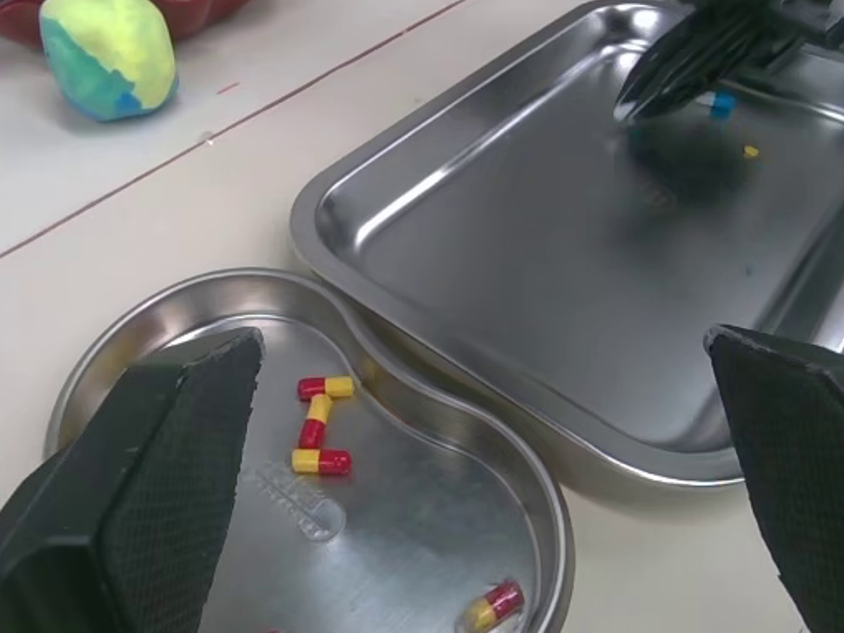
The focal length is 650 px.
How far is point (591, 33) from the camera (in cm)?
40.3
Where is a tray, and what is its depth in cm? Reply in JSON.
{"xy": [551, 251], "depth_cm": 28.8}
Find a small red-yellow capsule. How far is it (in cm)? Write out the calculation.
Location: (307, 461)
Edges: (292, 462), (350, 462)
Apparent size = 350 - 292 = 58 px
True size ≈ 1.9 cm
Depth = focal length * true size / apparent size = 650 * 1.9 / 58 = 21.3 cm
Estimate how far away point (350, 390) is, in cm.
23.4
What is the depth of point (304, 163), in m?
0.33
